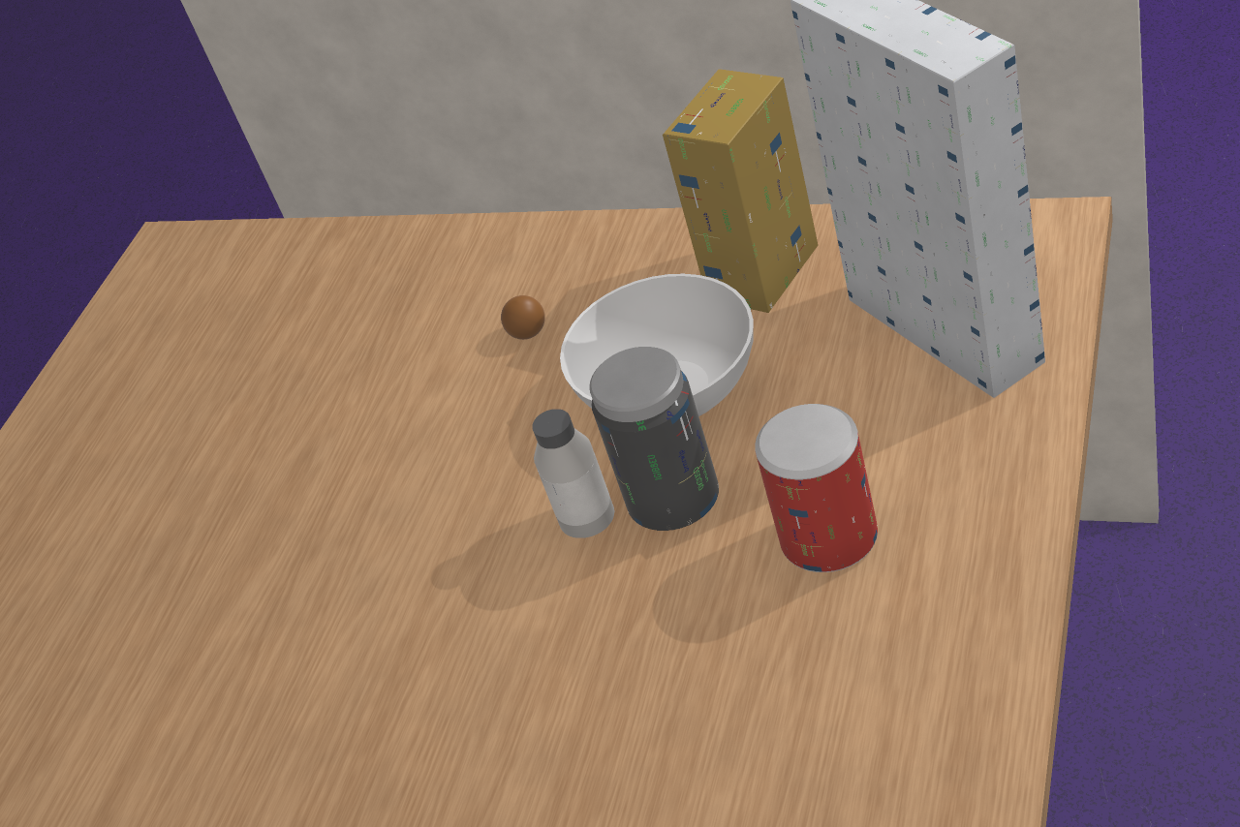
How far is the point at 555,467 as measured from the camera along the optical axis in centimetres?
128.7

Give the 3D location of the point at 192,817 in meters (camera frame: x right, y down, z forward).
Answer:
(-0.311, 0.294, 1.233)

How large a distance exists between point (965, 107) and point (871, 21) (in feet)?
0.355

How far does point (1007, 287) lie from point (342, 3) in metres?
0.896

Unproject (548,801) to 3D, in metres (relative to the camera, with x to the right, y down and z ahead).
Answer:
(-0.049, 0.267, 1.168)

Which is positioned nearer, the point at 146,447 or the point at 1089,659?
the point at 146,447

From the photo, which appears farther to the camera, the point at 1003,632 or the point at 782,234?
the point at 782,234

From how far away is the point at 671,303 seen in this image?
4.796ft

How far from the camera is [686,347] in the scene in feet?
4.790

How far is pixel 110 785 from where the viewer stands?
1273mm

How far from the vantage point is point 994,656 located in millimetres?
1164

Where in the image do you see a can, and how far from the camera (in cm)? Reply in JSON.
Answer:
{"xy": [817, 487], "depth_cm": 118.6}

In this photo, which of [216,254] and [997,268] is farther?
[216,254]

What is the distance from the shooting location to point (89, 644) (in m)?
1.387

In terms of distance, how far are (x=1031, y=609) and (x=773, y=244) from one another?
42.1 cm

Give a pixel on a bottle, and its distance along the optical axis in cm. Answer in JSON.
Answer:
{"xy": [571, 475], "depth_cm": 129.1}

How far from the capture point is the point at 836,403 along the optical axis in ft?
4.519

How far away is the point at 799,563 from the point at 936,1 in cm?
67.5

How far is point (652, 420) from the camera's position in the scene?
4.064 feet
